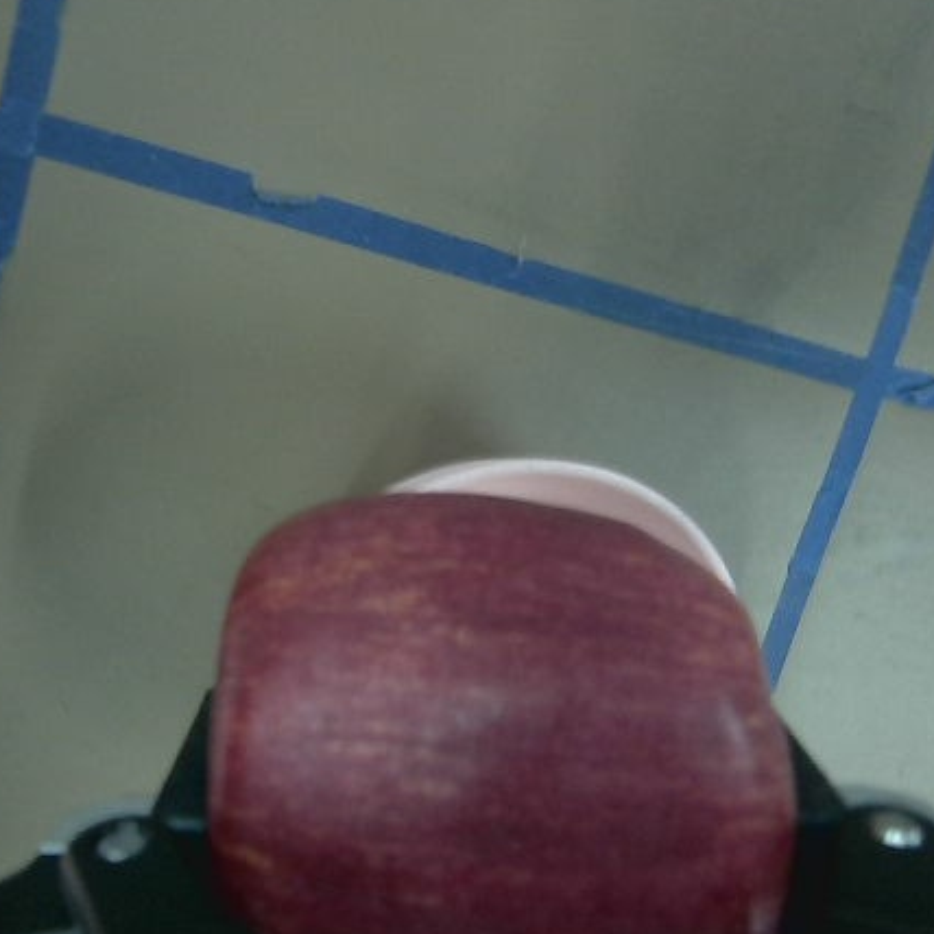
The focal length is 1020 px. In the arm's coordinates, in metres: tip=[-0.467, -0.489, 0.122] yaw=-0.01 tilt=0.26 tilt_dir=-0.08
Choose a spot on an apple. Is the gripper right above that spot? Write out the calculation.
Apple: pixel (500, 795)
Spot straight below the gripper: (477, 734)
Gap right in the picture ≈ -0.013 m (as if seen from straight overhead; perspective puts the point's pixel right of the landing spot)
Gap up in the picture ≈ 0.019 m (as if seen from straight overhead; perspective puts the point's pixel below the landing spot)
Picture right, in the arm's axes = (cos(yaw), sin(yaw)) = (cos(-0.01), sin(-0.01)) = (1.000, -0.010)
Picture up, in the arm's axes = (-sin(yaw), cos(yaw)) = (0.010, 1.000)
Move = gap right * picture right + gap up * picture up = -0.013 * (1.000, -0.010) + 0.019 * (0.010, 1.000) = (-0.013, 0.019) m
New position = tip + move = (-0.467, -0.489) + (-0.013, 0.019) = (-0.480, -0.470) m
Length of the move = sqrt((-0.013)^2 + 0.019^2) = 0.023 m
Lined up (within 0.02 m)? 0.023 >= 0.02, so no
